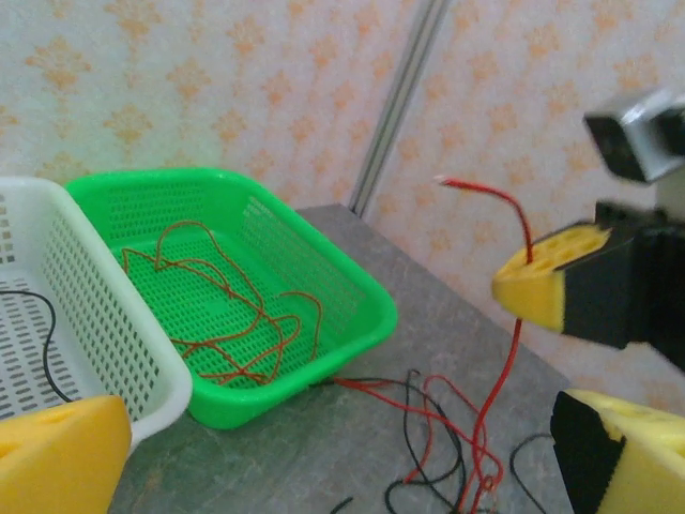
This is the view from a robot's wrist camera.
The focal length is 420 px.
Camera-to-spot at pixel [183, 29] range (meters)? Just the number.
0.493
In this photo, does the spot at pixel [561, 425] lie less than 0.04 m from the point the shot was taken from?
no
Report the depth value at the spot at pixel [330, 394]. I need it in meters. Just the number.
0.474
Compute the depth of the spot at pixel [345, 471] in camera coordinates. I need it in meters. Just the number.
0.404
What depth does the camera see the spot at pixel [623, 284] at (meters)? Just the number.
0.205
For this image, is the camera closer to the spot at pixel [353, 432] or not, when compared with the spot at pixel [518, 194]?
yes
how far is it the spot at pixel [561, 425] to the spot at pixel [345, 471]
I need it in meters. Just the number.
0.359
